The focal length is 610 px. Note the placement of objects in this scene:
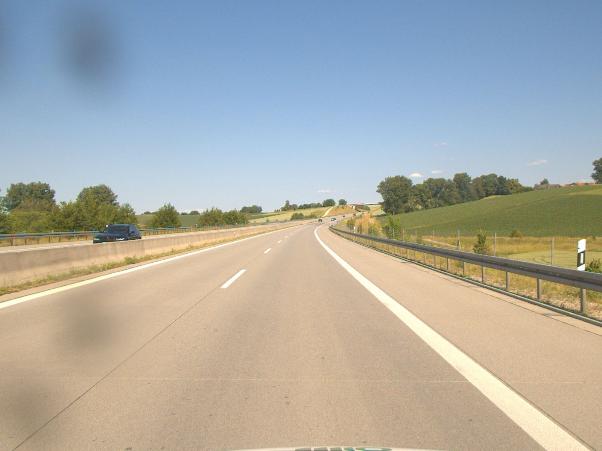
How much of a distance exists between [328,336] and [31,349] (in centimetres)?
378

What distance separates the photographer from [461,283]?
16319 millimetres

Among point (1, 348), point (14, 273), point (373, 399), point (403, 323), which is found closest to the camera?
point (373, 399)

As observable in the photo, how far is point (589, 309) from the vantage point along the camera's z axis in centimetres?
1101

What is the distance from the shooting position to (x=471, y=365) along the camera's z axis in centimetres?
672

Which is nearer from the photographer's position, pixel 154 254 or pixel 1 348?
pixel 1 348

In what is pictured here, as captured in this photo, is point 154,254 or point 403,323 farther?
point 154,254

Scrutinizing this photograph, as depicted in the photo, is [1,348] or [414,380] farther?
[1,348]

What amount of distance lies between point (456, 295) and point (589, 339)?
519cm

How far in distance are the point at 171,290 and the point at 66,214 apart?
55.4m

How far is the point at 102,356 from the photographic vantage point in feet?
23.4

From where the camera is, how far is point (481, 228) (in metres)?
40.0

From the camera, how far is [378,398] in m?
5.39

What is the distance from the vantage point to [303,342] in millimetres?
7972

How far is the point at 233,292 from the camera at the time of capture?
13582 millimetres

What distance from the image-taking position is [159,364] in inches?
261

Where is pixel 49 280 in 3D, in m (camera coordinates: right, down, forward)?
(-6.35, 1.33, 15.44)

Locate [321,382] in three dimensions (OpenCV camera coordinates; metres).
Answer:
(0.21, 1.47, 5.95)

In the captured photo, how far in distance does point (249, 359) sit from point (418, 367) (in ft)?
6.17

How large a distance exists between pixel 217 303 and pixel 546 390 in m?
7.30

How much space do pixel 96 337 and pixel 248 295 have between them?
5188mm

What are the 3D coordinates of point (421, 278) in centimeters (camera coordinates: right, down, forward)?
(356, 149, 1787)

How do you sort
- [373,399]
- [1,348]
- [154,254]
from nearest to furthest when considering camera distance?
[373,399]
[1,348]
[154,254]
